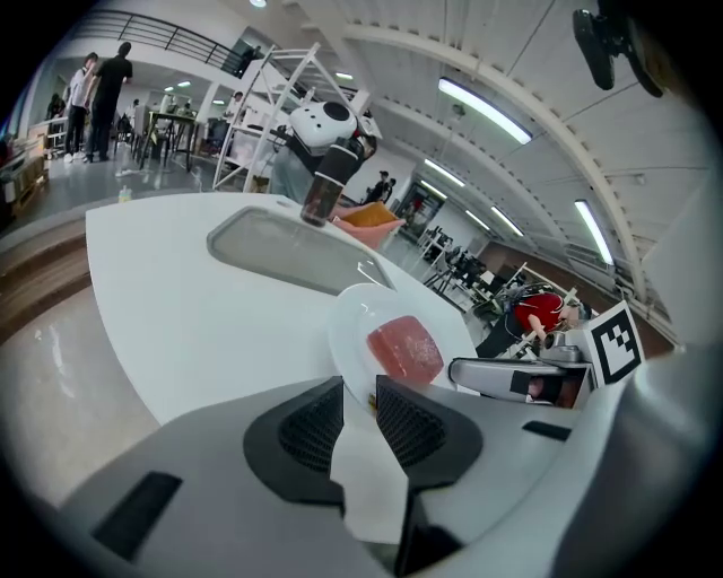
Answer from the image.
[request] From the camera, how far is pixel 468,274 (cm)? Tell me briefly.
[reply] It's about 343.7 centimeters away.
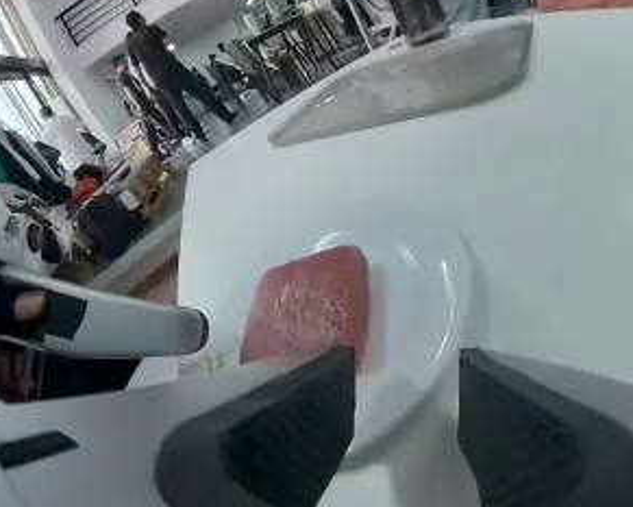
[request] From the camera, how far is the plate near 440,288 (cm)? Tell me briefly.
[reply] It's about 14.6 centimeters away.
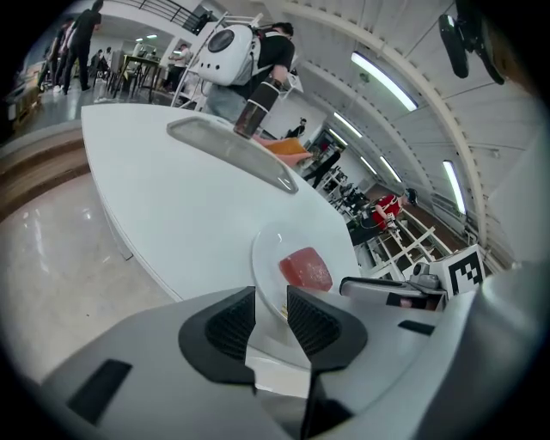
[request] From the camera, how far is the meat near 305,268 (cm)? Tell me briefly.
[reply] It's about 14.3 centimeters away.
